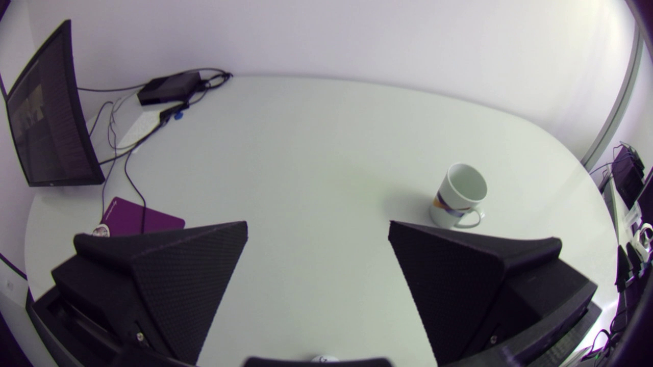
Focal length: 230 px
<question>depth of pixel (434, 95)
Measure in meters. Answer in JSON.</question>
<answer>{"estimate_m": 0.678}</answer>
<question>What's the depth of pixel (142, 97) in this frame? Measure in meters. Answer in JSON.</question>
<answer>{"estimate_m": 0.646}</answer>
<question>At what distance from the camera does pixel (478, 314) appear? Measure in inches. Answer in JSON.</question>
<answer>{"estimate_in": 1.7}</answer>
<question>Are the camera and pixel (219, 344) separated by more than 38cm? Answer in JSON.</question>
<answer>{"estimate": false}</answer>
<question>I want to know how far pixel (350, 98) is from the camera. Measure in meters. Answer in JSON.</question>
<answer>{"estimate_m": 0.637}</answer>
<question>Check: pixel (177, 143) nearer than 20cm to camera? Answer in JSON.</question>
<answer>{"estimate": false}</answer>
